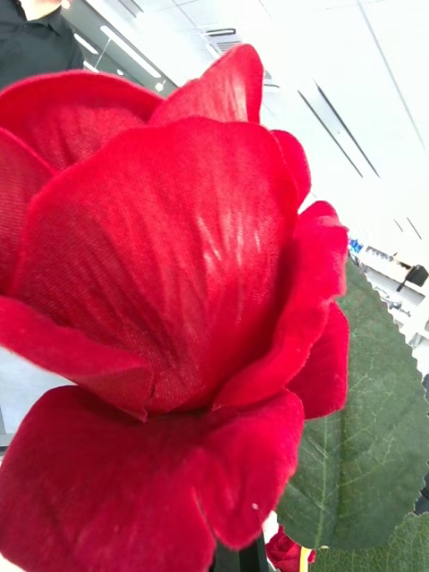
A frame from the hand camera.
Q: What distance separates point (322, 43) from the camera?
A: 295 cm
Q: depth from camera for point (411, 66)
A: 264 cm
Q: How far away from the viewer does point (276, 531) sit?
A: 57 cm
